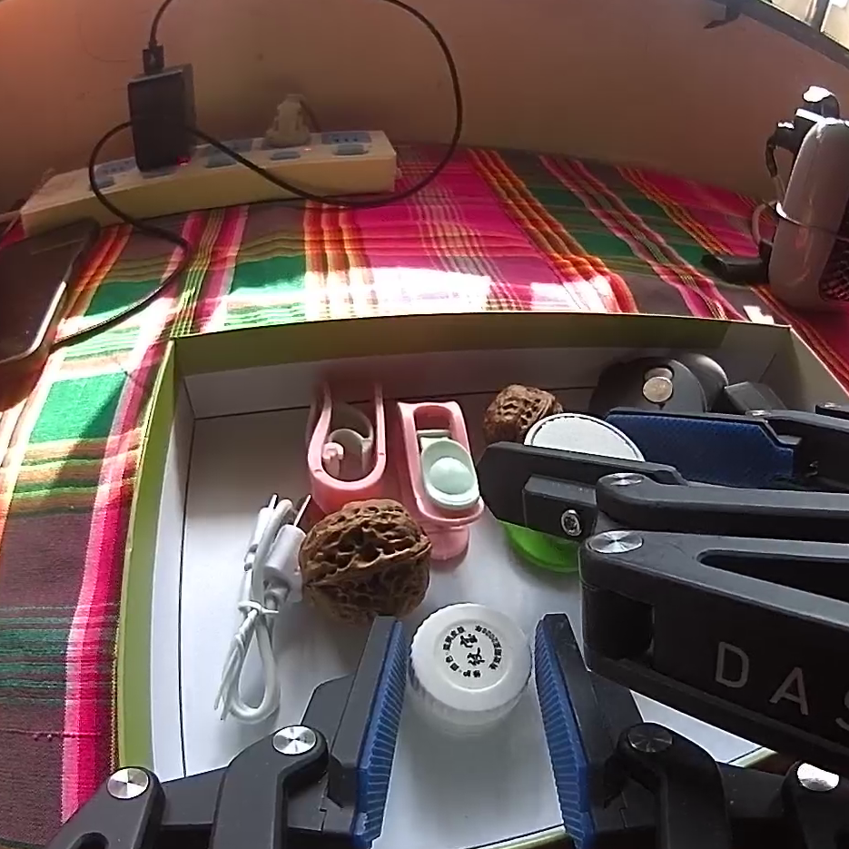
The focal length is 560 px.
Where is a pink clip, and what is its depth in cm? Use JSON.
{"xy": [439, 489], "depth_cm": 14.2}
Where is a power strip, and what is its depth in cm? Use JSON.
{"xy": [339, 162], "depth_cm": 29.4}
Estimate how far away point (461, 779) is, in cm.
11.6
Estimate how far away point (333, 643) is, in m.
0.133
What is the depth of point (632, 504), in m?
0.084
